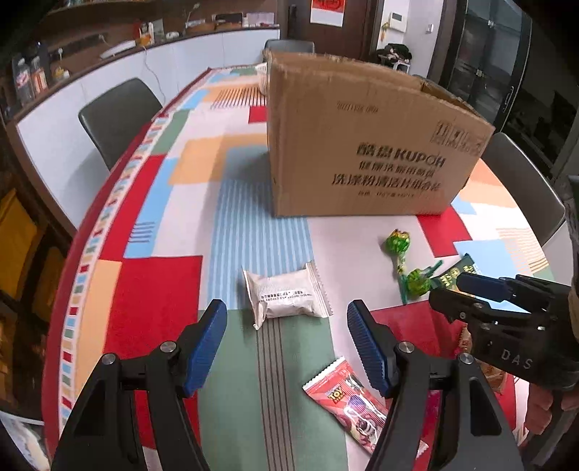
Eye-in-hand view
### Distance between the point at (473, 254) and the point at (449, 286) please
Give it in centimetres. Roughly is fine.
9 centimetres

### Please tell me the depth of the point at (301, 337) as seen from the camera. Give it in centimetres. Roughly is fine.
17 centimetres

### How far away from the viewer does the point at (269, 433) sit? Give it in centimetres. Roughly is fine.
12 centimetres

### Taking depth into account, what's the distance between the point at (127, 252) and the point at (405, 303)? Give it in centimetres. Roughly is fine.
29 centimetres

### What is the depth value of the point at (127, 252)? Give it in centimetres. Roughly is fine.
20 centimetres

